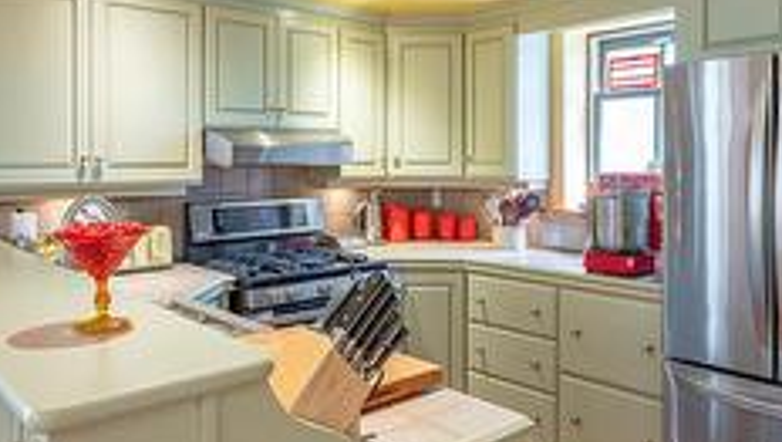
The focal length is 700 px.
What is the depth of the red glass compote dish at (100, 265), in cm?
106.5
